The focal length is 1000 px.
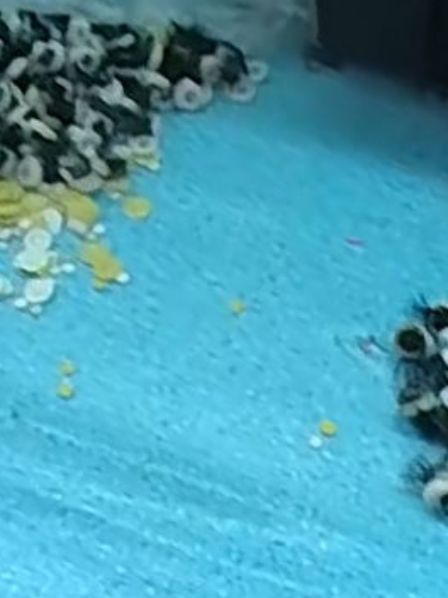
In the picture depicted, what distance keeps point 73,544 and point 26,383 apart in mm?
67

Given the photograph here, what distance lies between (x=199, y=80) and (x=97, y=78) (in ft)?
0.144

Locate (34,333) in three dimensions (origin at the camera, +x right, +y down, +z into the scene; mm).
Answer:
(-69, 13, 371)

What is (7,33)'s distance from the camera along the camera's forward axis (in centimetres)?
44.9

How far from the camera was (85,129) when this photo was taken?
42.5cm

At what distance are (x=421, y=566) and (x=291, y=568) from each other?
40 mm

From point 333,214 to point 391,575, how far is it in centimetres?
15.7

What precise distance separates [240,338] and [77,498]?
8.3 centimetres

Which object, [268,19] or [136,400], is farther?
[268,19]

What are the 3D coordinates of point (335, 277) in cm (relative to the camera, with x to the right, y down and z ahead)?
(4.2, -0.8, 37.9)

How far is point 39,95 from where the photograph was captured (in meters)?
0.430

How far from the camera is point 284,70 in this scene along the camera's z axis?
454mm

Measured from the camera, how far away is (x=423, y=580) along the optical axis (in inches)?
11.43

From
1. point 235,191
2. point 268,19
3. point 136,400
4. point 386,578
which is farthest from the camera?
point 268,19

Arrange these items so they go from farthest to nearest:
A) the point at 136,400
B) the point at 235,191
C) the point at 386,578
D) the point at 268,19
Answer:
the point at 268,19 > the point at 235,191 > the point at 136,400 > the point at 386,578

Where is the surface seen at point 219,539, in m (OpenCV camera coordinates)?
(-0.002, 0.076, 0.310)

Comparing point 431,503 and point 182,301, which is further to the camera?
point 182,301

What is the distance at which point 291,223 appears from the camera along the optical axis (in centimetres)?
39.9

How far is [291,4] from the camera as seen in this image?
454mm

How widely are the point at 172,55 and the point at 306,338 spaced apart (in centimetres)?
15.4

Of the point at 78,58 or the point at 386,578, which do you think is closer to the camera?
the point at 386,578

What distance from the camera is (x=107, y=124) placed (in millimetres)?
427

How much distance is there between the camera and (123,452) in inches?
13.13
